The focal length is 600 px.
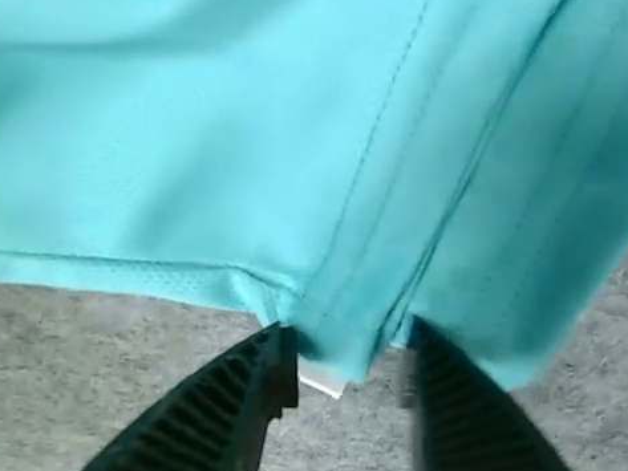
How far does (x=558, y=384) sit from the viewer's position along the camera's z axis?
0.171 metres

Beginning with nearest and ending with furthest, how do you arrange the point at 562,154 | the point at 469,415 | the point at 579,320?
the point at 469,415
the point at 562,154
the point at 579,320

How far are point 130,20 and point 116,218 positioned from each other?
0.043 m

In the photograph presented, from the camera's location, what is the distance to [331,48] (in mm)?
117

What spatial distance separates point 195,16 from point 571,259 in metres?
0.093

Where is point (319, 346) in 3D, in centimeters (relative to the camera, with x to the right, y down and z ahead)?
(0.1, 2.7, 14.6)

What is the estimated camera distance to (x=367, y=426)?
7.43 inches

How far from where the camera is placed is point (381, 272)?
0.451 feet

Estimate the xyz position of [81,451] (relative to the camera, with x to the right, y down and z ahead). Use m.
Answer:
(-0.079, 0.073, 0.205)

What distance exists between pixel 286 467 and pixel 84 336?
0.082 m

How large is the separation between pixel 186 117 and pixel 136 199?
23 millimetres

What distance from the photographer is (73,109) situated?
0.129m

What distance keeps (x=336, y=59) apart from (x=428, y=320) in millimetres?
62

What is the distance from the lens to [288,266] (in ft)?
0.463

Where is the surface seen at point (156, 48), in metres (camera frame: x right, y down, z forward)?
(-0.031, -0.036, 0.121)

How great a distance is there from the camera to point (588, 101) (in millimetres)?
117

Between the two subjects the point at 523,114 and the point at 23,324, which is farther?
the point at 23,324

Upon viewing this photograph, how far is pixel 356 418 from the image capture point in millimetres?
186

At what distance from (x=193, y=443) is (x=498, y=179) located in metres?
0.080

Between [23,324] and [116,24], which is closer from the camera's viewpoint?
[116,24]

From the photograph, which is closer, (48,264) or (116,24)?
(116,24)

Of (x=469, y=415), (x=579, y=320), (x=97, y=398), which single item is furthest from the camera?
(x=97, y=398)

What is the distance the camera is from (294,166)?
0.130 metres
